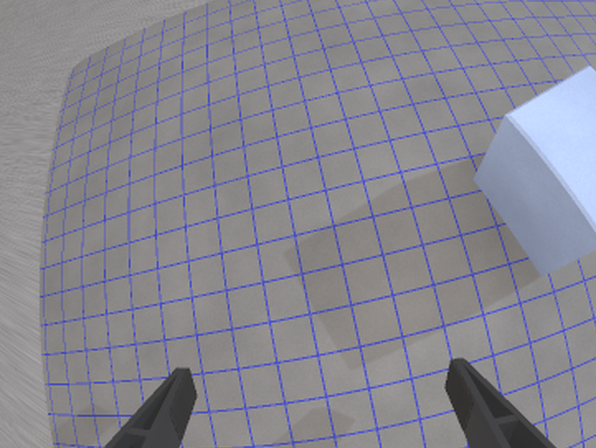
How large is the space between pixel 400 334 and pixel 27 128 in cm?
30.2

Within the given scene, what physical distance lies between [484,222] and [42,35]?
1.394 feet

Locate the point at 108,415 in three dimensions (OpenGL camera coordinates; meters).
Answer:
(-0.094, -0.093, -0.148)

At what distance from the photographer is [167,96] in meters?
0.201

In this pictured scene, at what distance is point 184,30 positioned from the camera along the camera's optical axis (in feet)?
0.723

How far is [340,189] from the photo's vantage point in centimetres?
15.9

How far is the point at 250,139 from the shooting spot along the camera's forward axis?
7.00 inches

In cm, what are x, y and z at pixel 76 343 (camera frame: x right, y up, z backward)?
(-11.7, -6.1, -16.4)

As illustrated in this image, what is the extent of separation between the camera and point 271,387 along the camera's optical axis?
0.139 metres

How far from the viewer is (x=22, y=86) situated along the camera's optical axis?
0.262m

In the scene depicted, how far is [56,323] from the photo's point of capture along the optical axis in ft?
0.558

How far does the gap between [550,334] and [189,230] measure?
0.545 feet

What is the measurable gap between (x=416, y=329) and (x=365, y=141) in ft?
0.282

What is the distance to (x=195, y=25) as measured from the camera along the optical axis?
0.219 metres

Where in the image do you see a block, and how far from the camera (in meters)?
(570, 169), 0.090 meters
